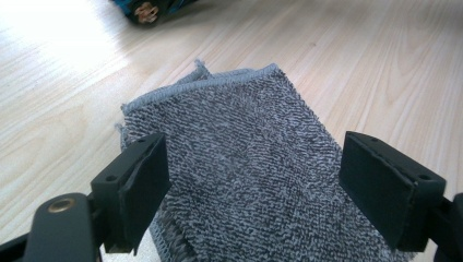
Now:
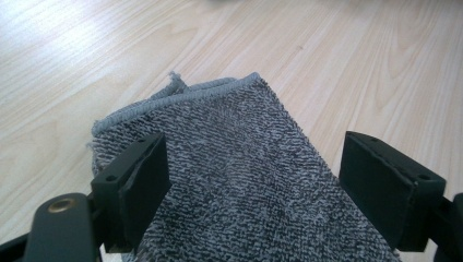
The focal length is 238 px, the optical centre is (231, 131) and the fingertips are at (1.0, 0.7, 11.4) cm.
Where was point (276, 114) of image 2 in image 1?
[294, 102]
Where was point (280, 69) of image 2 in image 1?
[295, 64]
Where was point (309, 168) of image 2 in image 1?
[326, 153]
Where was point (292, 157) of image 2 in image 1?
[308, 143]
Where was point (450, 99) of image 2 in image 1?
[459, 97]
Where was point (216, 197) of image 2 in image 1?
[239, 176]
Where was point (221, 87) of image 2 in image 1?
[242, 76]
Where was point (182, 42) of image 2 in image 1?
[201, 35]
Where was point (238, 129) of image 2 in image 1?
[258, 115]
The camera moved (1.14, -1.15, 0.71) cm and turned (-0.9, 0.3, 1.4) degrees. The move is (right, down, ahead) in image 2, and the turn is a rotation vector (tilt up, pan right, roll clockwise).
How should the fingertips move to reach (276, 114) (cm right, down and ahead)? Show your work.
Match in image 1: (294, 102)
Lens distortion: small
With the camera's turn undone = (294, 102) rotated by (0.9, -0.3, -1.4) degrees = (292, 97)
Parallax in y = 97 − 114 = -17 px
Pixels from centre = 97 − 131 = -34 px
Depth = (focal length × move down − pixels from centre × move ahead) / parallax = (238 × (-1.15) − (-34) × 0.71) / (-17) = (-273.7 − (-24.14)) / (-17) = -249.56 / (-17) = 14.7 cm
Right of the camera = (x − centre x) × depth / focal length = (276 − 231) × 14.7 / 238 = 2.8 cm
Down from the camera = (y − centre y) × depth / focal length = (114 − 131) × 14.7 / 238 = -1.0 cm
From the fingertips = (right, down, depth) − fingertips = (2.8, -1.0, 14.7) − (1.0, 0.7, 11.4) = (1.8, -1.7, 3.3) cm
Would the fingertips close on that exact spot? no
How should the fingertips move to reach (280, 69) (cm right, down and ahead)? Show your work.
Match in image 1: (295, 64)
Lens distortion: small
With the camera's turn undone = (295, 64) rotated by (0.9, -0.3, -1.4) degrees = (292, 59)
Parallax in x = 292 − 280 = 12 px
Pixels from centre = 292 − 231 = 61 px
Depth = (focal length × move right − pixels from centre × move ahead) / parallax = (238 × 1.14 − 61 × 0.71) / 12 = (271.32 − 43.31) / 12 = 228.01 / 12 = 19.0 cm
Right of the camera = (x − centre x) × depth / focal length = (280 − 231) × 19.0 / 238 = 3.9 cm
Down from the camera = (y − centre y) × depth / focal length = (69 − 131) × 19.0 / 238 = -4.9 cm
From the fingertips = (right, down, depth) − fingertips = (3.9, -4.9, 19.0) − (1.0, 0.7, 11.4) = (2.9, -5.6, 7.6) cm
Would the fingertips close on that exact spot? no
